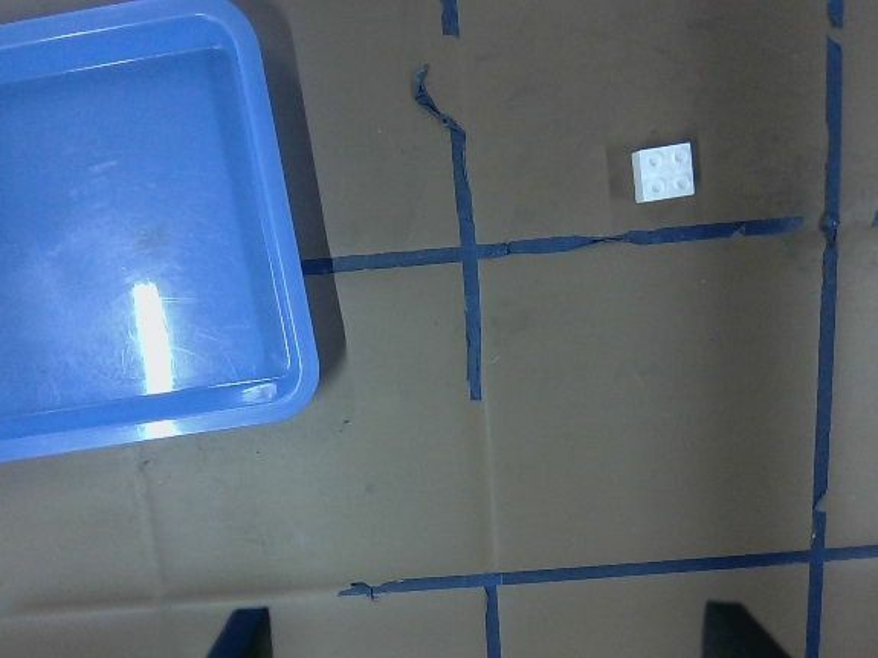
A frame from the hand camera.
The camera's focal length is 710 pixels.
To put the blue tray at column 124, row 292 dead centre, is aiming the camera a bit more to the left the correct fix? yes
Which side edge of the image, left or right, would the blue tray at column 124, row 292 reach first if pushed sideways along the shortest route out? left
